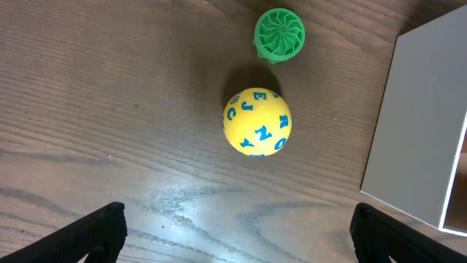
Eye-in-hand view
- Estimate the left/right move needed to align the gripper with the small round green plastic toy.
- 45 mm right.
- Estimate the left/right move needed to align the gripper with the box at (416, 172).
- 158 mm right.
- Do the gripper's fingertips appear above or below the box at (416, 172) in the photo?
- Below.
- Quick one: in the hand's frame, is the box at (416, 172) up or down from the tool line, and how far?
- 49 mm down.
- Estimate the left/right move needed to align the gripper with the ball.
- 19 mm right.
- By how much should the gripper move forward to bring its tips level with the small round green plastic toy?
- About 186 mm.
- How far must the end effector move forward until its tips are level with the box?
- About 98 mm.
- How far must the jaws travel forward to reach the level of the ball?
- About 113 mm.
